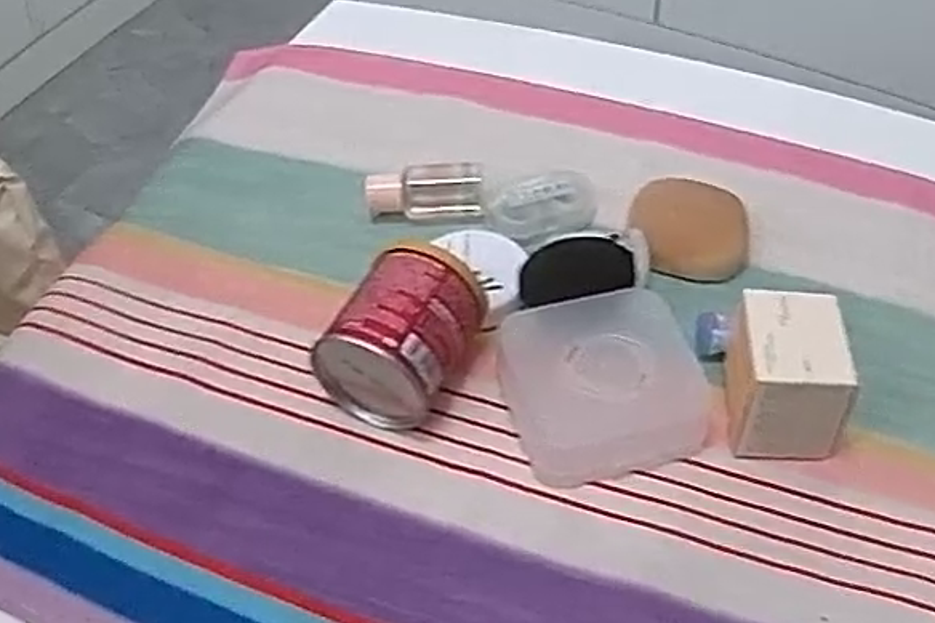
Q1. Estimate depth: the striped cloth at (487, 599). Round it.
A1. 38 cm.

Q2. Determine the physical width of the red can at (397, 335). Round it.
A2. 6 cm.

Q3. How far away does the red can at (397, 335) sit from the point where this was shot? Round it.
A3. 40 cm.

